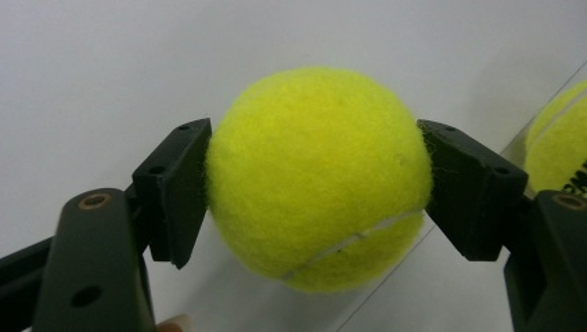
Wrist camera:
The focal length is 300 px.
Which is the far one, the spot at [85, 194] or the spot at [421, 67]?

That's the spot at [421, 67].

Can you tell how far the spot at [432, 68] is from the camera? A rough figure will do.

Its depth is about 15 cm.

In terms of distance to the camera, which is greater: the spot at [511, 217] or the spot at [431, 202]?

It would be the spot at [431, 202].

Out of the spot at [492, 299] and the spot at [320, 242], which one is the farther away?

The spot at [492, 299].

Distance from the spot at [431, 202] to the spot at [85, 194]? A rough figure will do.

Roughly 10 cm.

